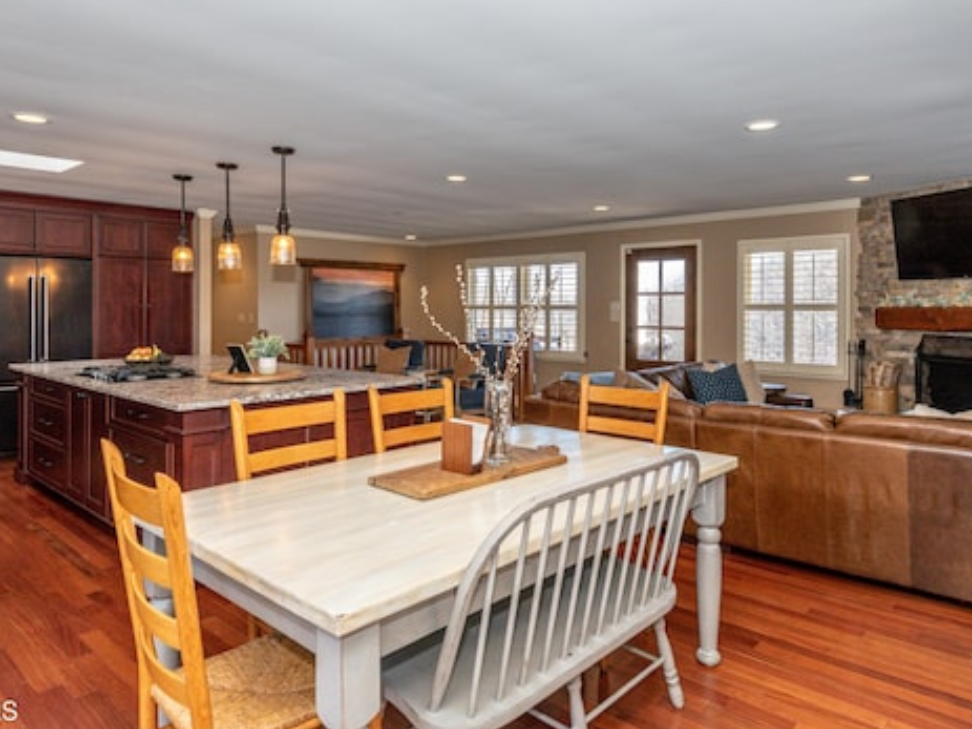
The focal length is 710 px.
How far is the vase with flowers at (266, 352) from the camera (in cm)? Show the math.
Edges: (266, 329), (266, 375)
Real size ≈ 28.3 cm
Size in pixels = 375 - 329 = 46 px
Distance = focal length × real size / size in pixels = 710 × 28.3 / 46 = 436.8 cm
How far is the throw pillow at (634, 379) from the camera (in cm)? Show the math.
Edges: (613, 373), (663, 382)
Real size ≈ 35.4 cm
Size in pixels = √((663 - 613)² + (382 - 373)²) = 51 px
Distance = focal length × real size / size in pixels = 710 × 35.4 / 51 = 492.8 cm
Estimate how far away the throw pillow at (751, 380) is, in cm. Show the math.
Edges: (744, 360), (759, 405)
Real size ≈ 37.5 cm
Size in pixels = √((759 - 744)² + (405 - 360)²) = 47 px
Distance = focal length × real size / size in pixels = 710 × 37.5 / 47 = 566.5 cm
